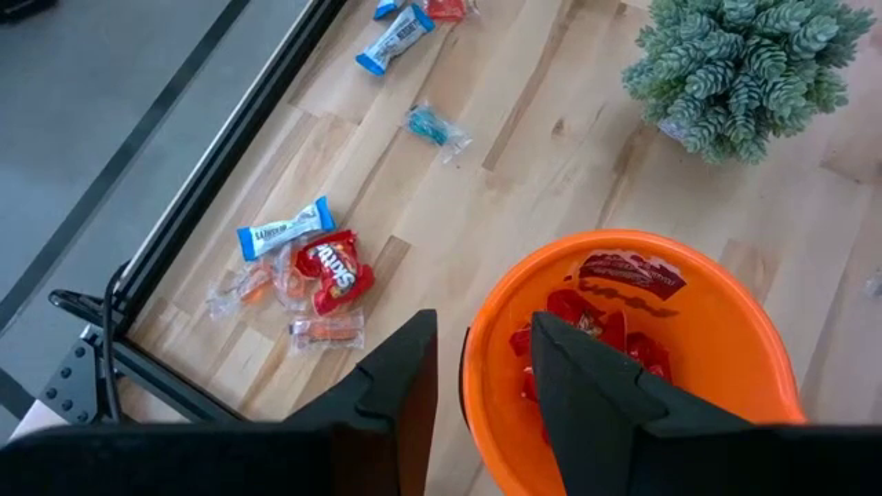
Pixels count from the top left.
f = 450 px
Does the end effector have to travel left to line up with the red candy packet at pixel (325, 261)?
Yes
How far must I translate sideways so my jaws align with the orange bucket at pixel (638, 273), in centimeters?
Right: 11.0cm
Is the orange bucket beyond where the jaws end up after a 10cm advance along their pointing direction?
Yes
Tell me the along-axis distance from the gripper's tips to the red candy packet at pixel (325, 261). I need it in centimeters.
Roughly 26.1cm
